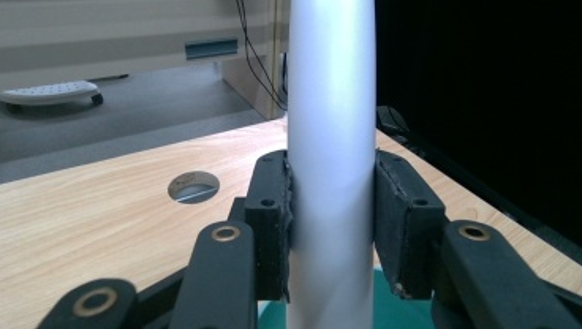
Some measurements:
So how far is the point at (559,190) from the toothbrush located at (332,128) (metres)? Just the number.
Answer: 0.821
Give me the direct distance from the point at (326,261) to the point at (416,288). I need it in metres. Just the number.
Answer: 0.022
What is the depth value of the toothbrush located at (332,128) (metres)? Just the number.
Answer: 0.084
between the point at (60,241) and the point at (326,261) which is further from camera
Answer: point at (60,241)
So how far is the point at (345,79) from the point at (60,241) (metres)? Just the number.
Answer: 0.287
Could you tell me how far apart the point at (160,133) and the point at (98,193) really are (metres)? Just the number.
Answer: 1.232
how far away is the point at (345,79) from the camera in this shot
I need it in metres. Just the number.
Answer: 0.084
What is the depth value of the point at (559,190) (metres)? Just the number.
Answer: 0.697
